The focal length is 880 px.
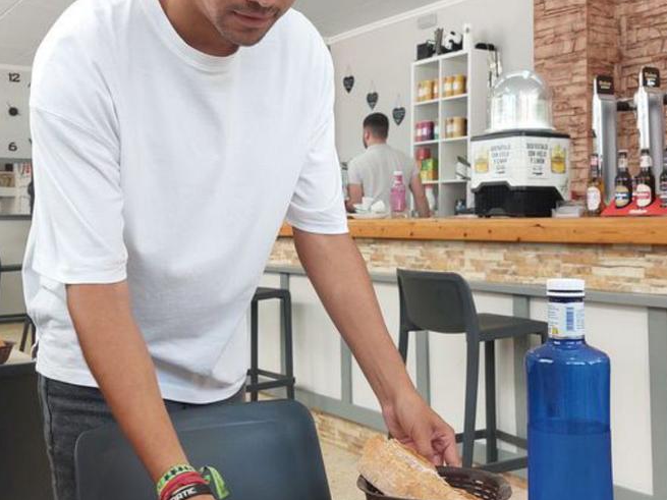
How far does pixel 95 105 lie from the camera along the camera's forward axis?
3.56ft

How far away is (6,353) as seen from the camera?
2236 millimetres

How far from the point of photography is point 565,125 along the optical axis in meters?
5.60

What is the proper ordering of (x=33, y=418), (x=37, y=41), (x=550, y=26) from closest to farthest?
(x=33, y=418), (x=550, y=26), (x=37, y=41)

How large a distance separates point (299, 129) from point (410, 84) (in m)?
6.09

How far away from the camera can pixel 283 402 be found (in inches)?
49.4

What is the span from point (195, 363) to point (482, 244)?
86.6 inches

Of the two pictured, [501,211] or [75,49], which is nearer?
[75,49]

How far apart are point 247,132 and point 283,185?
0.10 metres

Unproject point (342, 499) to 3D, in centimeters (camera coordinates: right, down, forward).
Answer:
(3, 94, 328)

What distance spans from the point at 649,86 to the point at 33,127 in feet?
9.36

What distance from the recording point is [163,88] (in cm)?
115

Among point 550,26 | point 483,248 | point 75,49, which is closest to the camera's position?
point 75,49

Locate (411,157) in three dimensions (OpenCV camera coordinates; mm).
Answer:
(604, -715, 6828)

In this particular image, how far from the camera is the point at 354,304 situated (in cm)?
127

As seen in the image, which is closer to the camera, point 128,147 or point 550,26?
point 128,147

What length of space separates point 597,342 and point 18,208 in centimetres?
719

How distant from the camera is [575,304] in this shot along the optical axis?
2.65 ft

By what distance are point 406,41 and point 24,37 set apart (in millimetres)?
3256

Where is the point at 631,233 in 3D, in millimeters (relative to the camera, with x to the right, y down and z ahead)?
(905, -49, 2691)

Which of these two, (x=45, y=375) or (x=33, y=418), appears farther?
(x=33, y=418)

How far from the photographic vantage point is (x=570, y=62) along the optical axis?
18.2 feet

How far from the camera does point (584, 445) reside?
821 millimetres
